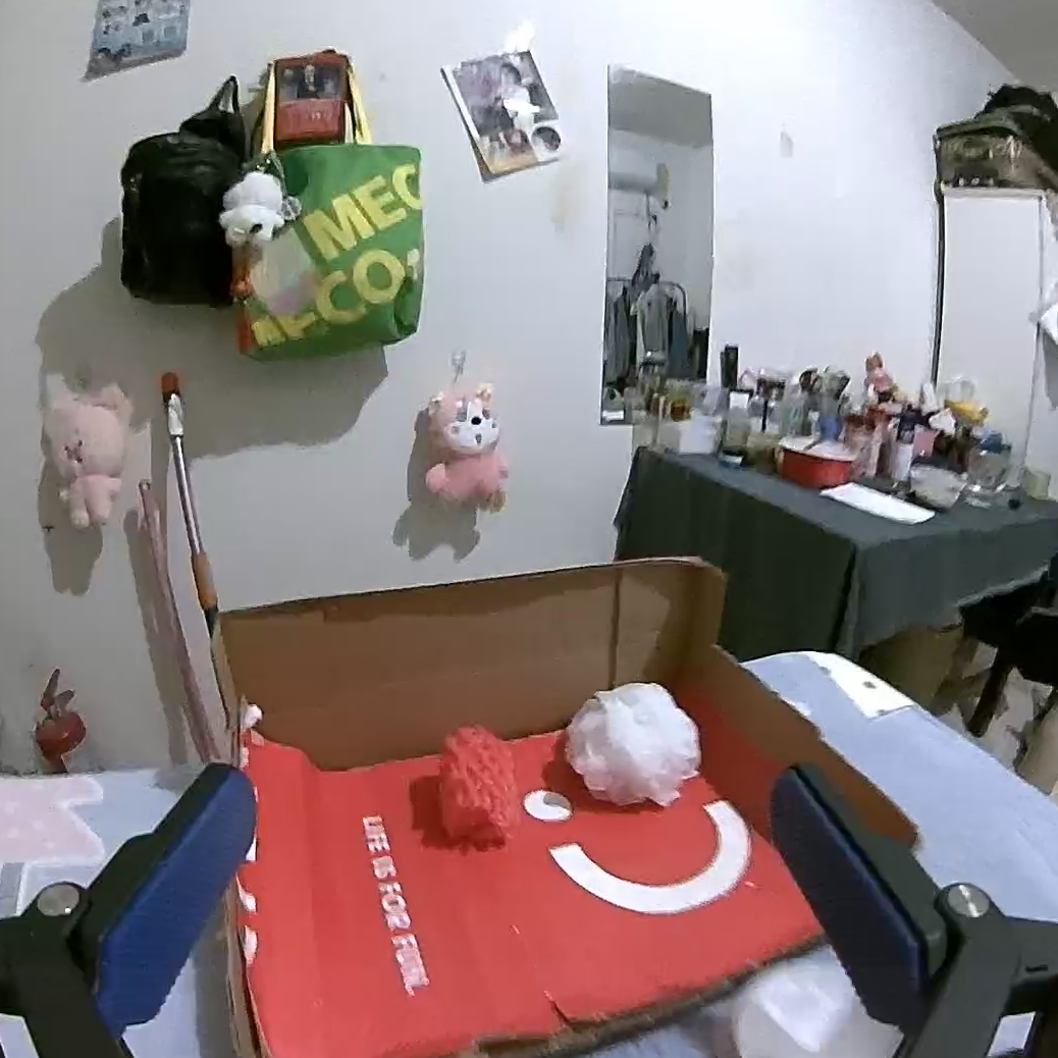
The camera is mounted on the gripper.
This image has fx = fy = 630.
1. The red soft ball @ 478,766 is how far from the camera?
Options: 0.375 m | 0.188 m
0.375 m
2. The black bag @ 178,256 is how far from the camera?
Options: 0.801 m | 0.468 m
0.801 m
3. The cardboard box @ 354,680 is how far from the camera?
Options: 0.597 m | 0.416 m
0.416 m
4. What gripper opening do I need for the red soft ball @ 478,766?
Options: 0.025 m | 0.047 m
0.047 m
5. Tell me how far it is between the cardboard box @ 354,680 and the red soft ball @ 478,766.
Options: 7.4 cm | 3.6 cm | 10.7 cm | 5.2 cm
10.7 cm
